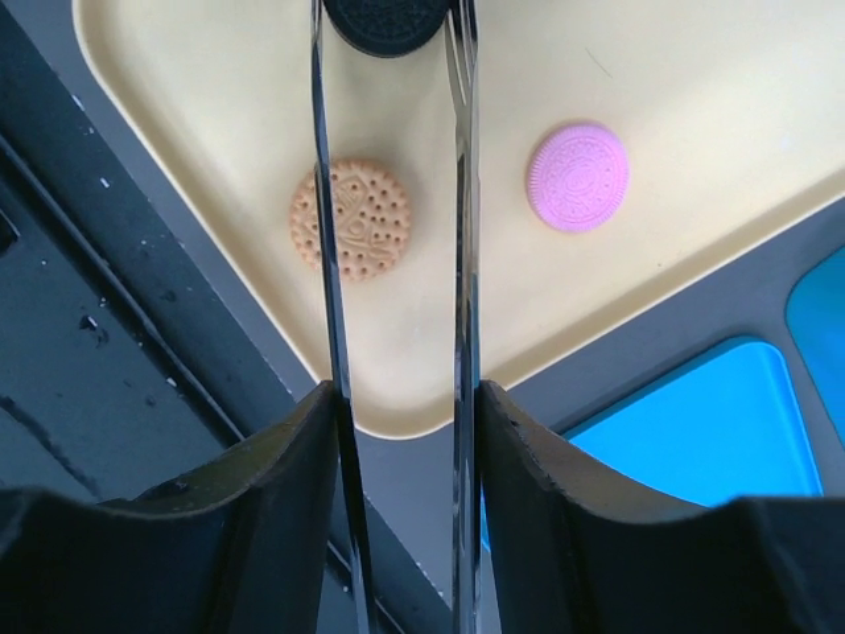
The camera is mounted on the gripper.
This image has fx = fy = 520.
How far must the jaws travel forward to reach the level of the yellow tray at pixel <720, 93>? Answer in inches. 5.4
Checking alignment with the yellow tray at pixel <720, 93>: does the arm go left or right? right
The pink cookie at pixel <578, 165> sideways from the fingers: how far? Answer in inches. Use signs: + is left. -2.7
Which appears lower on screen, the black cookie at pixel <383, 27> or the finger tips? the finger tips
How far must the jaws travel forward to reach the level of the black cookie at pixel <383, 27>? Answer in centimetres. 11.5
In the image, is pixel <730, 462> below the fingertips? yes
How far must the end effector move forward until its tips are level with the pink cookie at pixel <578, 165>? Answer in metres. 0.109
